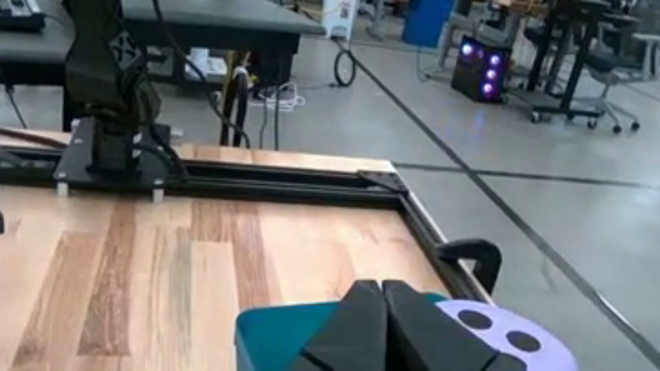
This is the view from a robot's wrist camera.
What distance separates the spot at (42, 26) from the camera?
About 1.05 m.
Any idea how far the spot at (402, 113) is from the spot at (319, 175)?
3.53 m
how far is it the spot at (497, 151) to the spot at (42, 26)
It comes to 3.23 m.
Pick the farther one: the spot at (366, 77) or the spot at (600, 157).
The spot at (366, 77) sits farther back.
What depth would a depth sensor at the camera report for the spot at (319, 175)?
It's about 0.82 m away.
